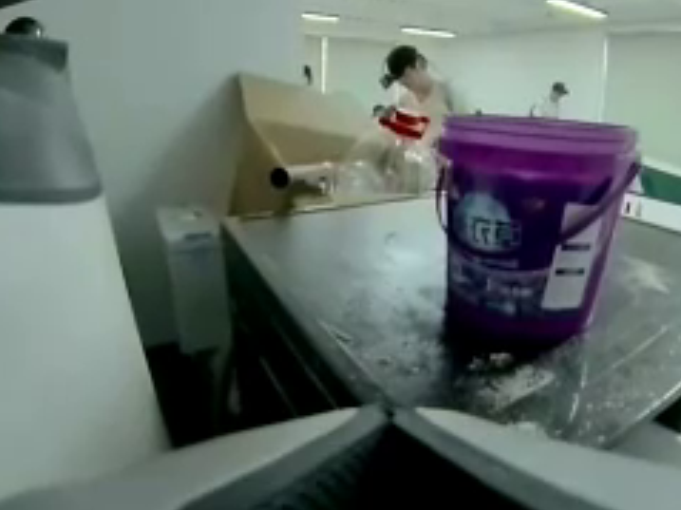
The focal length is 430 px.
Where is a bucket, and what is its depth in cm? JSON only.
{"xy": [531, 195], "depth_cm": 28.4}
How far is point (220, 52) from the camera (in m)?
1.363
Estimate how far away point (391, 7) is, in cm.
513.9
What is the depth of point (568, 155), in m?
0.270
